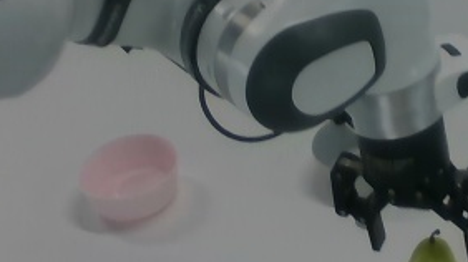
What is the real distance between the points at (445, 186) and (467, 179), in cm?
1.9
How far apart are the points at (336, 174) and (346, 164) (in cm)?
1.3
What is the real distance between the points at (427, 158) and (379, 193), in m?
0.077
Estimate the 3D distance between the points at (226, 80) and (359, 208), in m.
0.255
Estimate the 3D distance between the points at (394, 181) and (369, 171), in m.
0.025
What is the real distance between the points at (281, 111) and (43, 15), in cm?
19.5
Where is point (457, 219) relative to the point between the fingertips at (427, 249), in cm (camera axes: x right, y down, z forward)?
1.9, -3.5, -5.8
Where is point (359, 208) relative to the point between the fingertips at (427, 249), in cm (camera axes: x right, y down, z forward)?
-6.3, -3.9, -0.9
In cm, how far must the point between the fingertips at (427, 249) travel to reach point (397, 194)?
8.0
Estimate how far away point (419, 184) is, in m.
0.862
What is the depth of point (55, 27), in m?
0.586
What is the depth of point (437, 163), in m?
0.833
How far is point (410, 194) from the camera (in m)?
0.873
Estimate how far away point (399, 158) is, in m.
0.816
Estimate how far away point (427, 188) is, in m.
0.861
